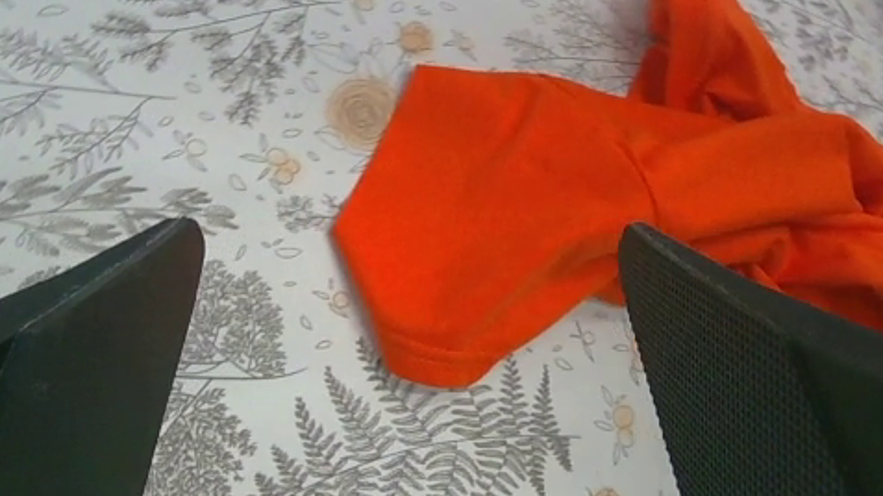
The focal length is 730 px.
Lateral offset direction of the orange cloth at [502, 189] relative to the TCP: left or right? right
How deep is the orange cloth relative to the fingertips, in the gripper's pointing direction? 128 millimetres
